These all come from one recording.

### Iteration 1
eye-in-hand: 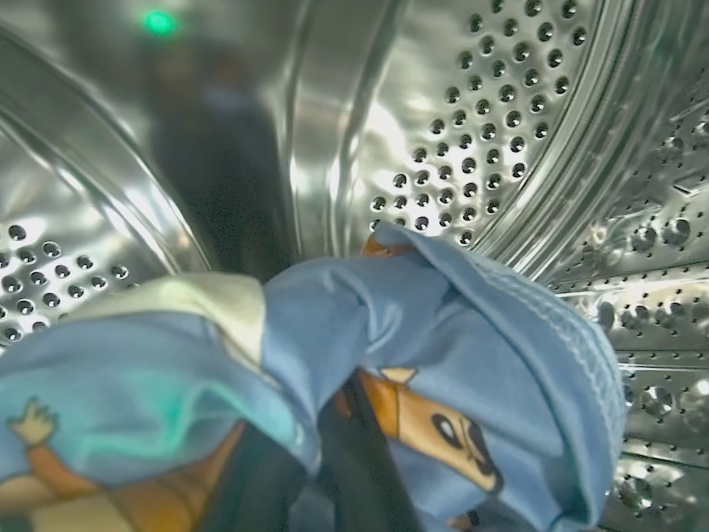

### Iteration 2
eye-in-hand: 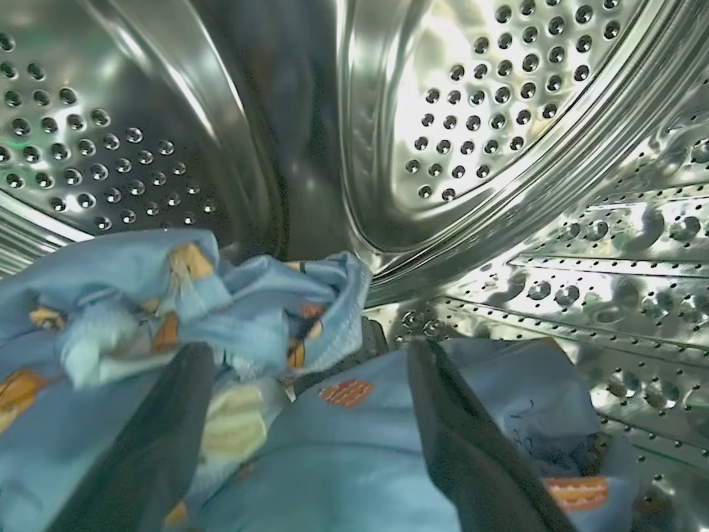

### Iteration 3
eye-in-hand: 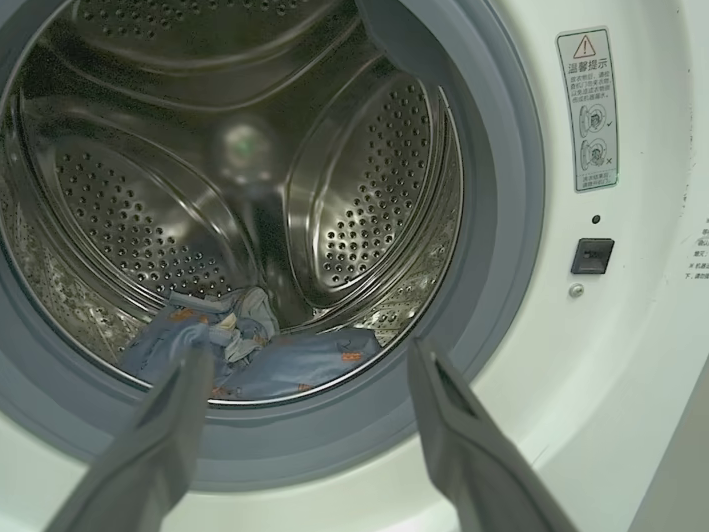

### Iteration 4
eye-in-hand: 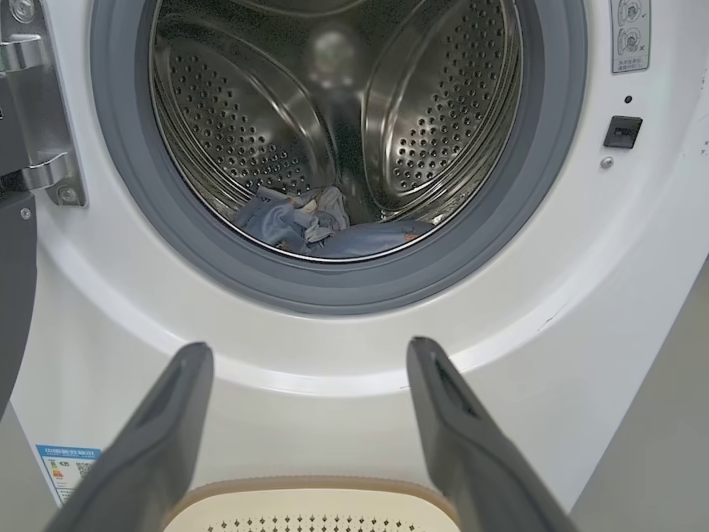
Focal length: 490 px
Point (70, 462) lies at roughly forty-five centimetres from the camera.
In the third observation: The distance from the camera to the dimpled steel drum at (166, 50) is forty-seven centimetres.
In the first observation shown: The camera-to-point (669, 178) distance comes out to twenty-eight centimetres.
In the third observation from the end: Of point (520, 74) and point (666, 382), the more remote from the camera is point (520, 74).
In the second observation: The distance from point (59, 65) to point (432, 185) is twenty-four centimetres.
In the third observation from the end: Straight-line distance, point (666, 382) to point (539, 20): twenty-one centimetres.
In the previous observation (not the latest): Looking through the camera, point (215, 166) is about fifty-three centimetres away.
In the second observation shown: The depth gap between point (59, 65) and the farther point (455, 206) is nine centimetres.
